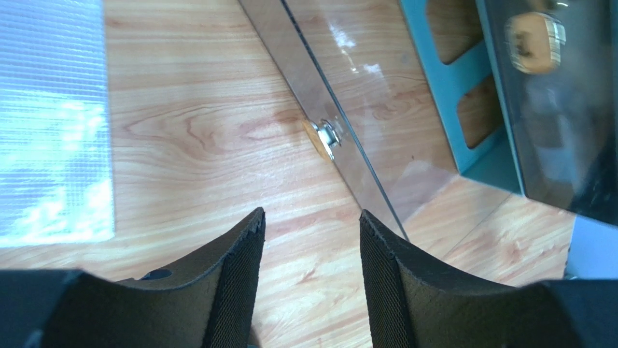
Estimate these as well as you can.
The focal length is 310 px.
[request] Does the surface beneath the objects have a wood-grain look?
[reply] Yes, the surface shows a wood-grain pattern.
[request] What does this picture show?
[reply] A black two-fingered gripper is above a wood-grain surface with a clear panel, a blue-teal frame with cutouts, and a pale textured sheet on the left.
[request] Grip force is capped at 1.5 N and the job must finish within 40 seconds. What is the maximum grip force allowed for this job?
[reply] The maximum grip force is 1.5 N.
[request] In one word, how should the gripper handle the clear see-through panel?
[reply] Gently
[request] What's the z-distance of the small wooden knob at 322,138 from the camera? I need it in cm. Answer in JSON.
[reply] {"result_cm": 24.6}
